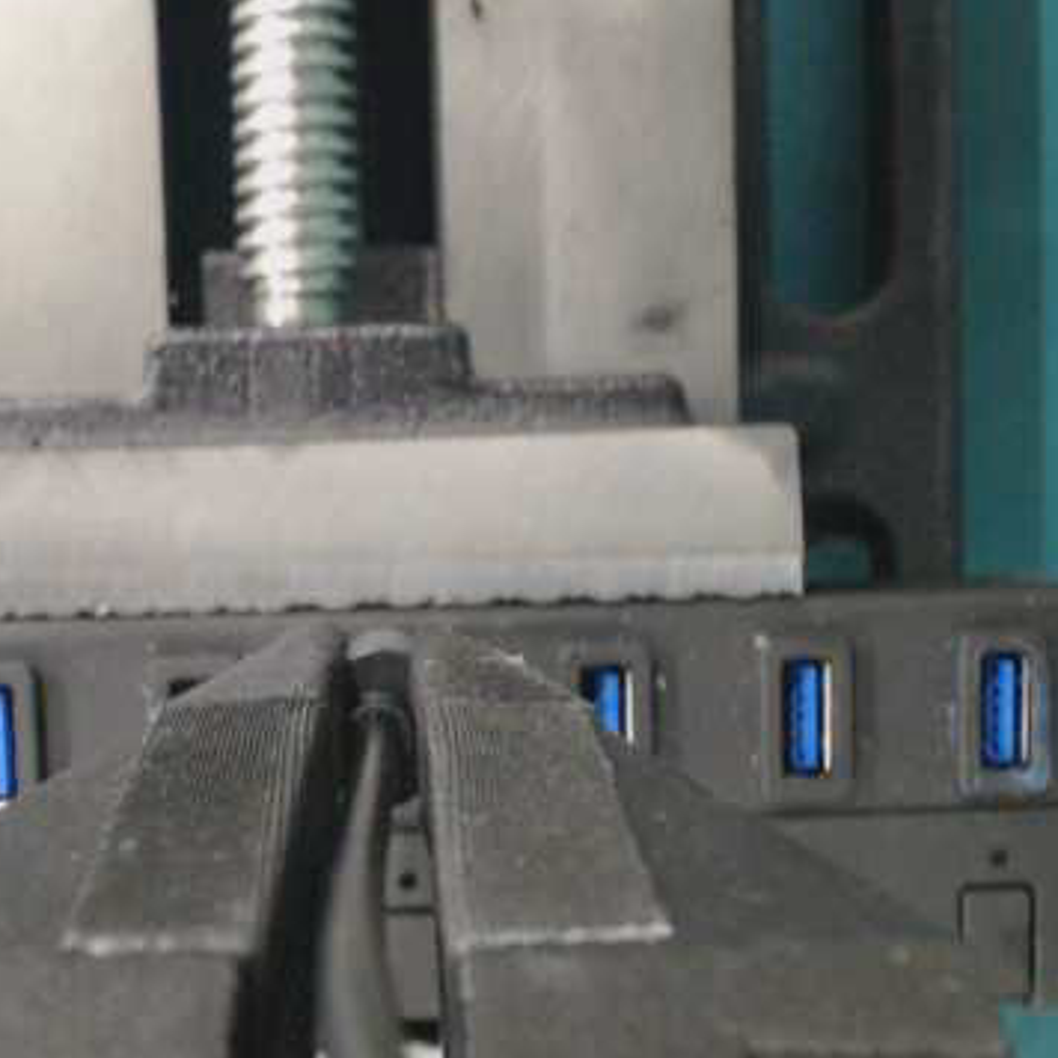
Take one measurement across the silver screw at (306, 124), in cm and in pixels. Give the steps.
Actual size ≈ 1.2 cm
Opposite edges: (232, 126), (351, 124)
Size in the image = √((351 - 232)² + (126 - 124)²) = 119 px
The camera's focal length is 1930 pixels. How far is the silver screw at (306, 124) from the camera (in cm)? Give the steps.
Distance from the camera = focal length · actual size / size in the image = 1930 · 1.2 / 119 = 19.5 cm
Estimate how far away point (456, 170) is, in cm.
20.4
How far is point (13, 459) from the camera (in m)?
0.18
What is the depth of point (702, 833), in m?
0.13
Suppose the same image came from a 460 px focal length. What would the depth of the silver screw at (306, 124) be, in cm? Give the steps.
Distance from the camera = focal length · actual size / size in the image = 460 · 1.2 / 119 = 4.6 cm
